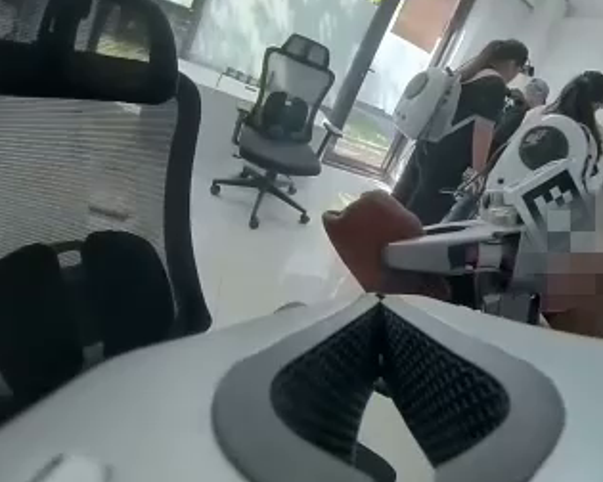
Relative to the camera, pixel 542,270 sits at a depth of 7.6in.
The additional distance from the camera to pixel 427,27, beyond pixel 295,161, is 22.7in.
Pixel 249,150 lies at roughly 63.5in from the camera.
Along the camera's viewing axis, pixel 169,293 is 22.3in out.
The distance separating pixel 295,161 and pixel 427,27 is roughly 88.8in.
